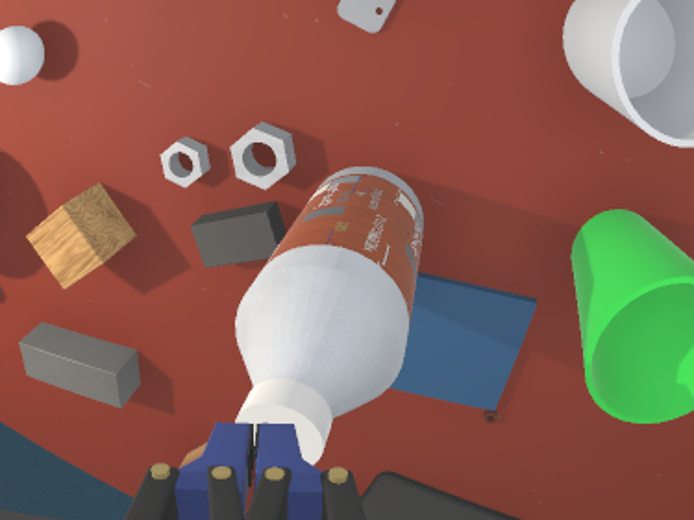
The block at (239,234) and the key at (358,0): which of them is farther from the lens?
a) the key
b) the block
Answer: b
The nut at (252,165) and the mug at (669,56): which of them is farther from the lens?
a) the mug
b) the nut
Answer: b
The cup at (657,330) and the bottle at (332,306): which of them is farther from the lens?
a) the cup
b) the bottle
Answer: a
